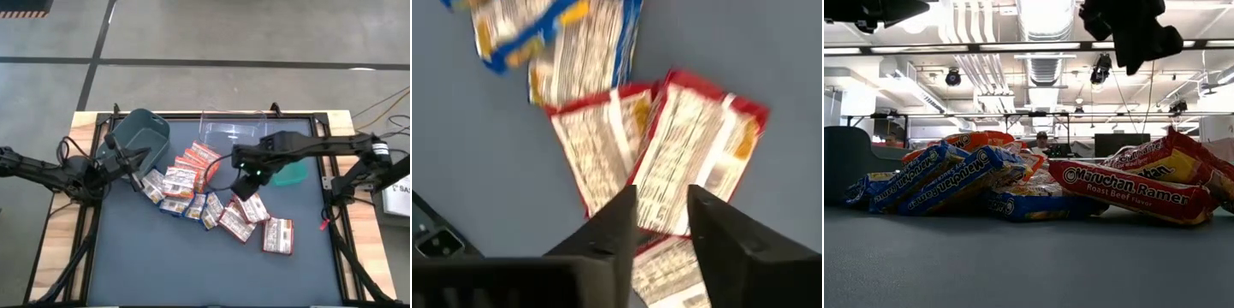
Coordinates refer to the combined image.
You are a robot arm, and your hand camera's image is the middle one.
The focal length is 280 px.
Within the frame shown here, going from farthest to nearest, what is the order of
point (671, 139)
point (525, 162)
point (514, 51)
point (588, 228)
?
point (525, 162) > point (514, 51) > point (671, 139) > point (588, 228)

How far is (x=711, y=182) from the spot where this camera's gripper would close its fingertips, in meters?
0.14

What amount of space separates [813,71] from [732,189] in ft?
0.40

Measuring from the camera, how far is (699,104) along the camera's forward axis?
21.1 centimetres

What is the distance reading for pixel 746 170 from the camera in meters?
0.26

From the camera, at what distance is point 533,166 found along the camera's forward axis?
13.43 inches

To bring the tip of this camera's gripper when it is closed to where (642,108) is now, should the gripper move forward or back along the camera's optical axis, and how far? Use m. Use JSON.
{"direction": "forward", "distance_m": 0.129}

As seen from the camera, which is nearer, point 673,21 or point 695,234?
point 695,234

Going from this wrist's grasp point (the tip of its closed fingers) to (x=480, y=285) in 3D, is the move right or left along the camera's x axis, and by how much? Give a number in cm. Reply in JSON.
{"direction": "left", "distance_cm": 3.7}

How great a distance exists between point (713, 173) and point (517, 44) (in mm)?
196

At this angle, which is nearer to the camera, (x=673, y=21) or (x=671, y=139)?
(x=671, y=139)

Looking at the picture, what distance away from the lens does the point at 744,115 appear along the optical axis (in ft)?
0.72

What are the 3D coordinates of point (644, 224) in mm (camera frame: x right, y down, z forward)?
(23, 60, 236)

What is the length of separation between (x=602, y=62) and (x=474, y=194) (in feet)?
0.86

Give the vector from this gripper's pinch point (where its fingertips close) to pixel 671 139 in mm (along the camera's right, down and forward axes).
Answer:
(23, -29, 106)

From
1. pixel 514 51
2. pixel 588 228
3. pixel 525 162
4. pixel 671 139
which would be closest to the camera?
pixel 588 228

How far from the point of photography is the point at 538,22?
0.22 m

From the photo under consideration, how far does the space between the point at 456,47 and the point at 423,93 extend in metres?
0.08

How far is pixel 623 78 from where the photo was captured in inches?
9.82

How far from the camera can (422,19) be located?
32.7 centimetres

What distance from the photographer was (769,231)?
0.07 meters

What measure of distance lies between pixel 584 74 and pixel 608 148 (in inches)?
2.77

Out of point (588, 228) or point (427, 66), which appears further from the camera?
point (427, 66)

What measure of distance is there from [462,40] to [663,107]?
0.25 meters

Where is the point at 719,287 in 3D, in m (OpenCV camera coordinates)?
(0.028, 0.036, 0.074)

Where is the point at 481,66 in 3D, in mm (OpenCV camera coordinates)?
(-150, -97, 321)

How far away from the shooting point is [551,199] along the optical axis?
13.67 inches
